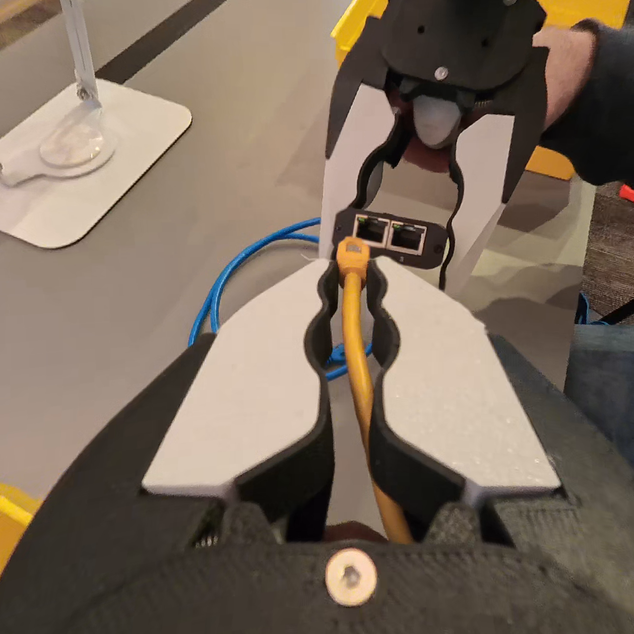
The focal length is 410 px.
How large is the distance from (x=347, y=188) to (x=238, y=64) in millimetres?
438

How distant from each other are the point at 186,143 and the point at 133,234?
133 mm

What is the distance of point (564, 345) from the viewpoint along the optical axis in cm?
33.3

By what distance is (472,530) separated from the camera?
5.7 cm

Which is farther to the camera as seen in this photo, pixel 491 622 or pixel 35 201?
pixel 35 201

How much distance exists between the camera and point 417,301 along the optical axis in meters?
0.102

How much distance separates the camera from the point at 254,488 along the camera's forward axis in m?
0.067

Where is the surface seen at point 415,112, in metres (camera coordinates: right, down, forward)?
(0.054, -0.112, 0.210)

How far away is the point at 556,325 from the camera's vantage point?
0.341m

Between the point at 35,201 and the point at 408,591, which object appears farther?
the point at 35,201

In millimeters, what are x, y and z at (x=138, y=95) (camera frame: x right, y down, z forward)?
(-211, -270, 497)

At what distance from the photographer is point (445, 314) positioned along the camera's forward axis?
9.7 cm

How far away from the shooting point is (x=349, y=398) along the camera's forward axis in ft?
1.062

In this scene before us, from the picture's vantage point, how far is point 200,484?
0.067 metres

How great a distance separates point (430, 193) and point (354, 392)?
0.372 metres

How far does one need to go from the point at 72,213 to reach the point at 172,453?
1.391ft

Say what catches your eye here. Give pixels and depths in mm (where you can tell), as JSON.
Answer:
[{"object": "grey table", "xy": [27, 309], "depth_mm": 373}, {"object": "small black switch", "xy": [378, 235]}, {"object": "orange ethernet cord", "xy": [354, 314]}]
